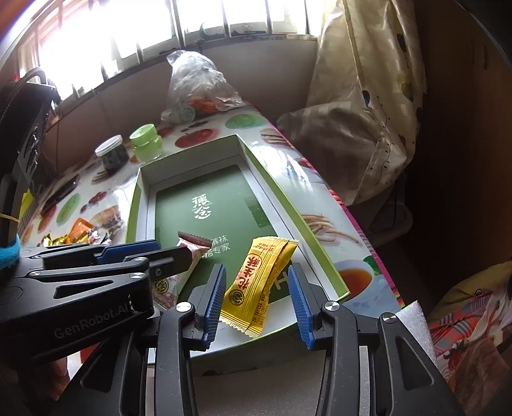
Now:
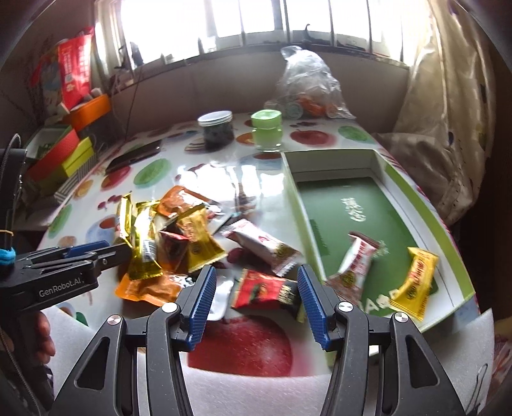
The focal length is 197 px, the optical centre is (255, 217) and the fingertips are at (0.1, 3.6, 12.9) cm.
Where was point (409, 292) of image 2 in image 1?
[234, 297]
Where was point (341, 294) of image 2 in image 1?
[158, 301]
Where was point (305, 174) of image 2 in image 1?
[169, 180]
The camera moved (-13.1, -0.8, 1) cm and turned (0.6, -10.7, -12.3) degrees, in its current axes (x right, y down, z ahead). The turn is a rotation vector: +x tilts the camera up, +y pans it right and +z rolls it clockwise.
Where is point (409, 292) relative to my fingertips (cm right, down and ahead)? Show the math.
Match in image 1: (234, 297)
Lens distortion: too large to triangulate
Depth by eye ≈ 11.7 cm
Right of the camera ≈ 12.8 cm
Down from the camera ≈ 6.2 cm
From the fingertips = (right, down, depth) − fingertips = (12.8, 6.2, 11.7) − (0.1, 3.6, 12.9) = (12.7, 2.6, -1.2) cm
Would closing now pinch that exact spot? no
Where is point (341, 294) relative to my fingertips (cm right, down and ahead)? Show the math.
Match in image 1: (158, 301)
Lens distortion: too large to triangulate
Depth by eye ≈ 13.5 cm
Right of the camera ≈ 6.7 cm
Down from the camera ≈ 6.0 cm
From the fingertips = (right, down, depth) − fingertips = (6.7, 6.0, 13.5) − (0.1, 3.6, 12.9) = (6.6, 2.4, 0.6) cm
Would closing now pinch that exact spot? no
